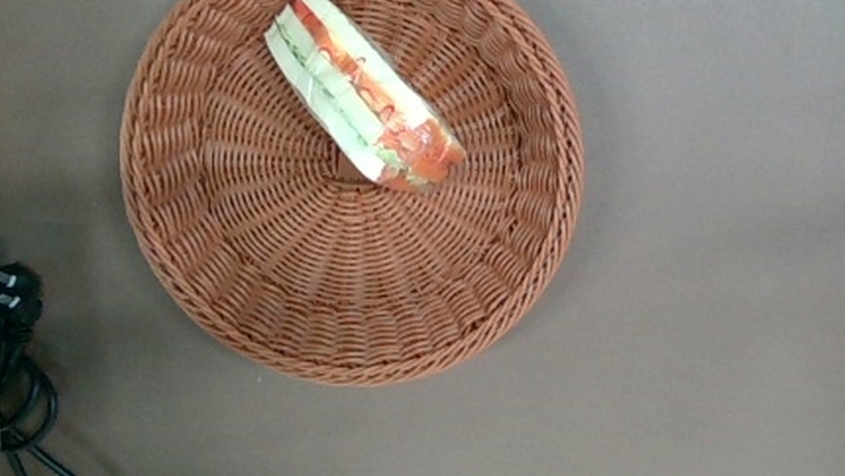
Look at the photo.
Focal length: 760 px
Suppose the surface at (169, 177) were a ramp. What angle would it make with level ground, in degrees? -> Roughly 62 deg.
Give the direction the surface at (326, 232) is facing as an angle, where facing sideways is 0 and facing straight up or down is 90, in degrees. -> Roughly 89 deg.
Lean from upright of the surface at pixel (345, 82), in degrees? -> Roughly 48 deg.
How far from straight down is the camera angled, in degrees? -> Roughly 15 deg.
